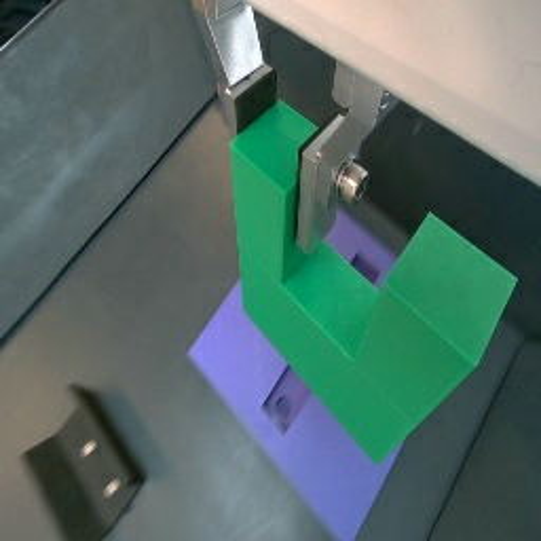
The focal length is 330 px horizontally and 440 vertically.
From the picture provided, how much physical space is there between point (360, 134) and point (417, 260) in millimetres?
37

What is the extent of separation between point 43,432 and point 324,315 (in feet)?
1.489

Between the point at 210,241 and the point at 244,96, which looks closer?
the point at 244,96

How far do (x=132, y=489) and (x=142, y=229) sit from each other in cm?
27.6

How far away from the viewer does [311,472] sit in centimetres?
34.3

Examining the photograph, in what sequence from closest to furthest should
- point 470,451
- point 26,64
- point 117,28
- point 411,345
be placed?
point 411,345 < point 470,451 < point 26,64 < point 117,28

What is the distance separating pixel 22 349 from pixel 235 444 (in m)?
0.331

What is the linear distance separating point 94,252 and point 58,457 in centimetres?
22.2

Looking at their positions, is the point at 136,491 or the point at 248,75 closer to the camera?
the point at 248,75

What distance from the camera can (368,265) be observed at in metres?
0.412

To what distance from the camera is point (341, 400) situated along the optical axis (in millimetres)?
164

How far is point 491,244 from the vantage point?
0.385m

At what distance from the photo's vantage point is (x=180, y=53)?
1.787 ft

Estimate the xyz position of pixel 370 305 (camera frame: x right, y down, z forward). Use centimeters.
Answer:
(5.0, 1.2, 15.4)

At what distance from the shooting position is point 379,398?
0.453 feet

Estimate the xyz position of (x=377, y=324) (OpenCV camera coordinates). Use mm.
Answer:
(40, 14, 116)

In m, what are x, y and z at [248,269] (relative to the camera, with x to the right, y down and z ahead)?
(-0.008, 0.000, 0.172)

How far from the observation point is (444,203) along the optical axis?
40.3 cm

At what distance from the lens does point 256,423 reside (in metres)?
0.363

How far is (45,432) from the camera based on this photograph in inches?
17.13

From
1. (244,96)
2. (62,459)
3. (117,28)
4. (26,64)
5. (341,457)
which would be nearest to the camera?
(244,96)

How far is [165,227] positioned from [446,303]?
0.465 meters

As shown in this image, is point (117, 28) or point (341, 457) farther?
point (117, 28)
